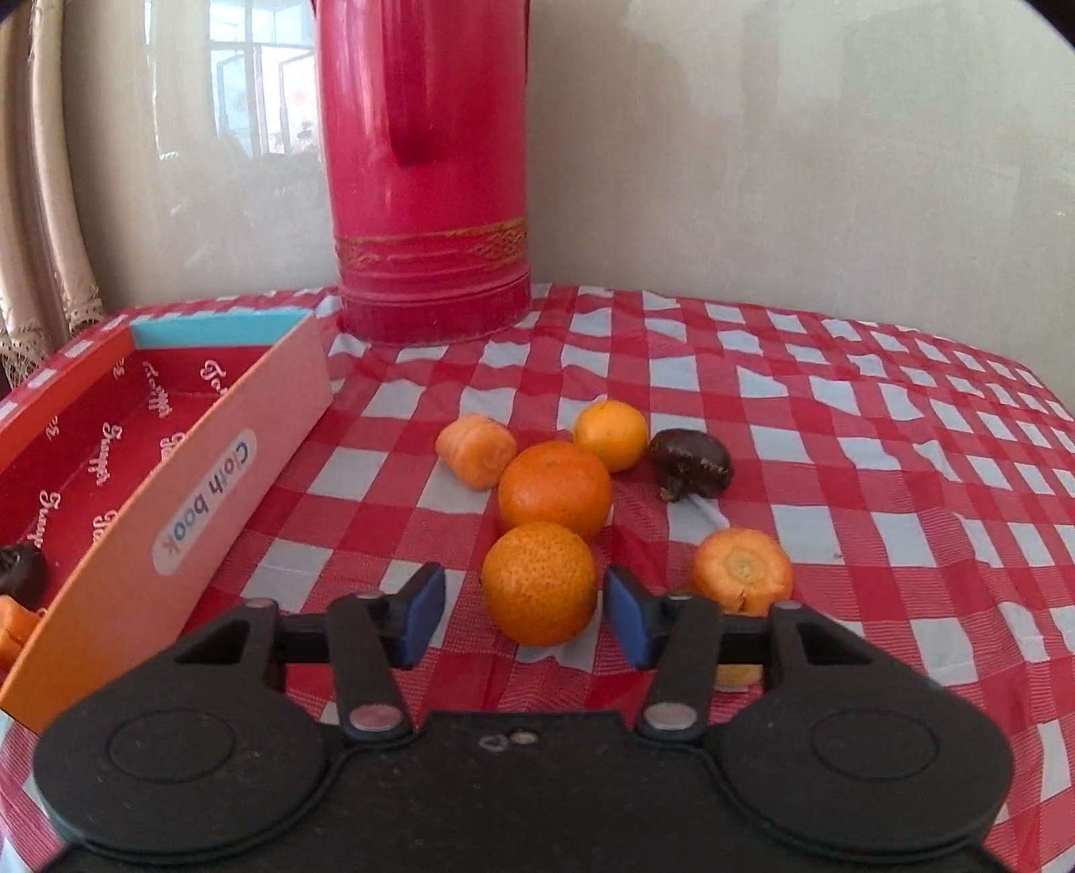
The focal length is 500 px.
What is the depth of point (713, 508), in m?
0.198
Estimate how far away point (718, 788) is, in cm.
4.3
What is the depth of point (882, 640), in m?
0.144
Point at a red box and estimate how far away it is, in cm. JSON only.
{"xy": [202, 484], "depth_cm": 16.2}
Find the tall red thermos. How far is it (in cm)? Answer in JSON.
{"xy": [431, 168], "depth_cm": 26.1}
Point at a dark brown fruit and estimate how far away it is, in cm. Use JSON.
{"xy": [691, 465], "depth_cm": 19.5}
